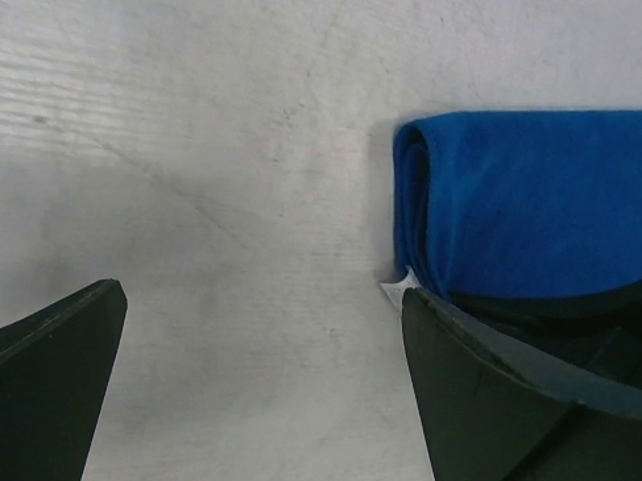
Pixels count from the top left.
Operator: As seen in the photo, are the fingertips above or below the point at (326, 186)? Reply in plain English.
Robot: In the photo, the fingertips are below the point at (326, 186).
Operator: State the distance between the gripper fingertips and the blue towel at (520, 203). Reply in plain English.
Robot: Right now, the blue towel at (520, 203) is 23.1 centimetres from the gripper tips.
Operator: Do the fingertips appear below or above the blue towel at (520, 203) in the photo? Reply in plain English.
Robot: In the photo, the fingertips are below the blue towel at (520, 203).
